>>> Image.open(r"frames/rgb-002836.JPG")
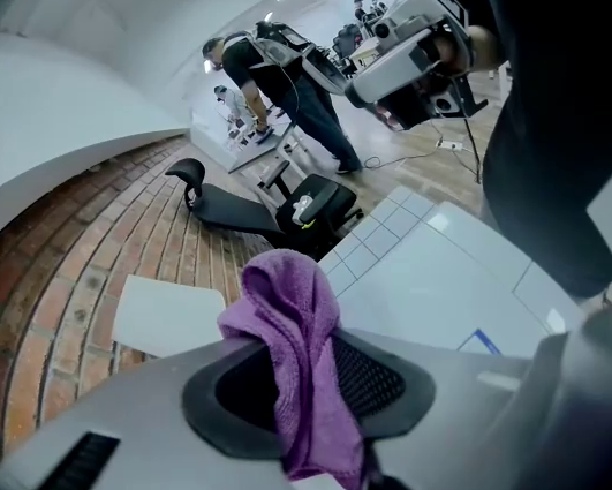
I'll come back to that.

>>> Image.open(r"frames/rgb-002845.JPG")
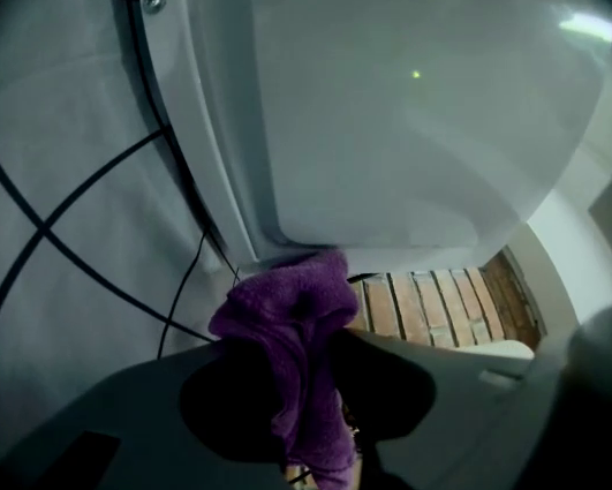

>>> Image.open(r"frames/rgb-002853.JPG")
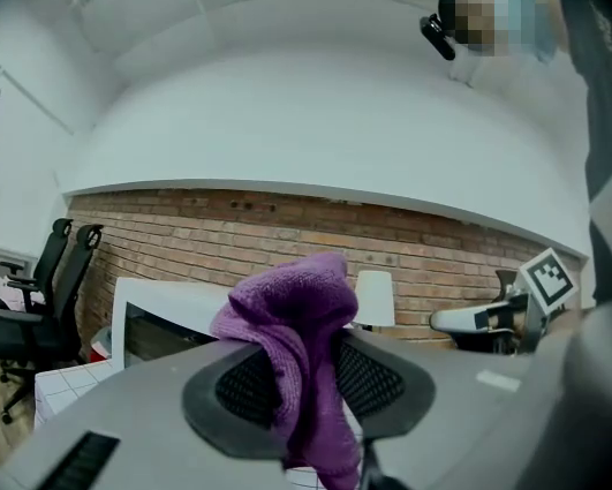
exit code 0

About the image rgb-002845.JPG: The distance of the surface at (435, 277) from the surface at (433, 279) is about 0.9 centimeters.
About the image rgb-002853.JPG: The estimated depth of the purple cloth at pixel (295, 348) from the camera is 9.1 centimeters.
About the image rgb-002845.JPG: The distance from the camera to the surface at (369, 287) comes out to 33.8 centimeters.
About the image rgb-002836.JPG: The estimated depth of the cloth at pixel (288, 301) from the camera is 9.3 centimeters.
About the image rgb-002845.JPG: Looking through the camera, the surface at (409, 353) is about 5.5 centimeters away.
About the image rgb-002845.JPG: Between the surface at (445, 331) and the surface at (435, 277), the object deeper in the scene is the surface at (435, 277).
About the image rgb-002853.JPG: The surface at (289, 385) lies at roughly 8.5 centimeters from the camera.
